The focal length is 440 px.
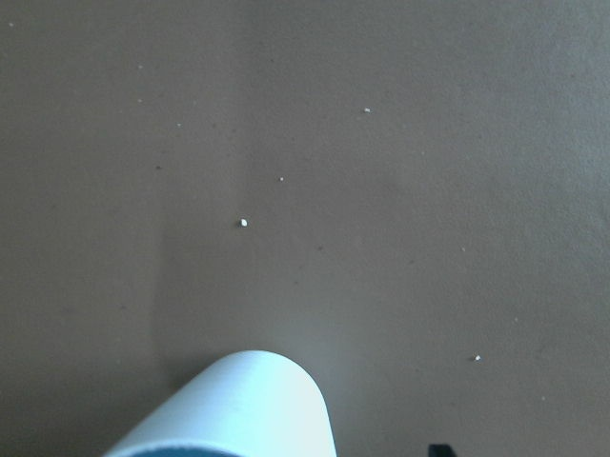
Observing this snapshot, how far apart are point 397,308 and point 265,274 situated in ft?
0.181

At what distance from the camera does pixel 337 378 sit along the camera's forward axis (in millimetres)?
182

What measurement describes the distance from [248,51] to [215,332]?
0.114 m

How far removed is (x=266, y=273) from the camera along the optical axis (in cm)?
17.9

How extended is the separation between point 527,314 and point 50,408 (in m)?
0.205

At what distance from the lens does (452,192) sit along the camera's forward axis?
0.561 ft

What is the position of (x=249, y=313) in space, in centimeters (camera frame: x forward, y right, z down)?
(18.2, -2.3, 3.6)

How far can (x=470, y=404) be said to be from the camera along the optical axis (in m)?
0.179

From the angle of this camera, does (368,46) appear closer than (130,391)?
Yes

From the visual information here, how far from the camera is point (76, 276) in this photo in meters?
0.185

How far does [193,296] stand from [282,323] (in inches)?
1.51

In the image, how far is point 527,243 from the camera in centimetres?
17.1

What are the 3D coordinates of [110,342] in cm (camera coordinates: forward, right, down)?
(18.7, -8.3, 4.9)

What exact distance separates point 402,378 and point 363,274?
0.046 m

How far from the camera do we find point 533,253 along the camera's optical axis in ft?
0.561

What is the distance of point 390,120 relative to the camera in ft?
0.557

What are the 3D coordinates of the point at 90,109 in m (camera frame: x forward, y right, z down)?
(0.177, -0.087, -0.048)

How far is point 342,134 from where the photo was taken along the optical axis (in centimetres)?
17.2
